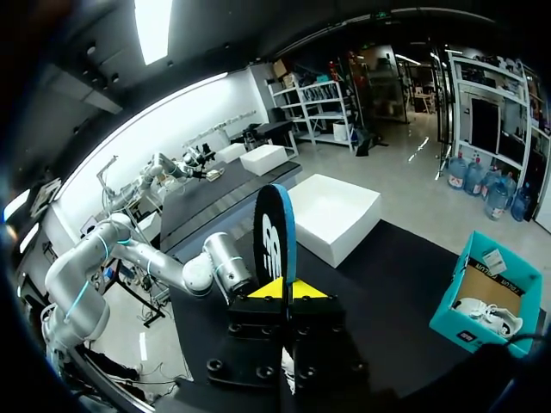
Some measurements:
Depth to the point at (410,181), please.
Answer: 6.9ft.
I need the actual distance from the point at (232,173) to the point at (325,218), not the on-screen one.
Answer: 4.3ft.
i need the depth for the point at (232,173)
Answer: 5.8ft.
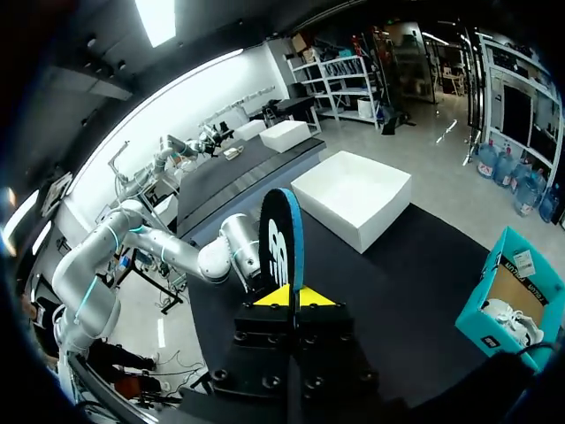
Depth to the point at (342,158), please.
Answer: 2.7ft.
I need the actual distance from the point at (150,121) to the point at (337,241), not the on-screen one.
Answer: 14.8ft.
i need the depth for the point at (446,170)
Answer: 5.2ft.
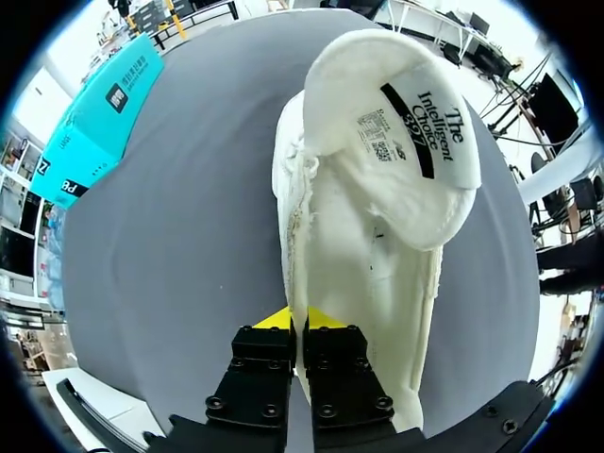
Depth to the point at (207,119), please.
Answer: 0.8ft.
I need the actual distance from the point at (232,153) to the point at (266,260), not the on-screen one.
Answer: 0.4ft.
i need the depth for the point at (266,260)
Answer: 0.6ft.
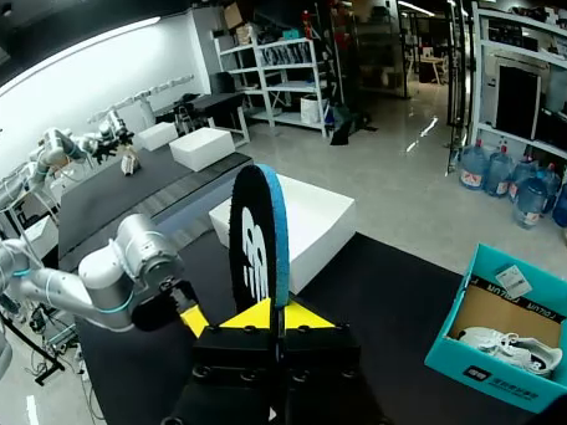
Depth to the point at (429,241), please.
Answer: 5.7ft.
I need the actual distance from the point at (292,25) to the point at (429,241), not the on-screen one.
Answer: 9.8ft.
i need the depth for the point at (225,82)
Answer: 13.4ft.
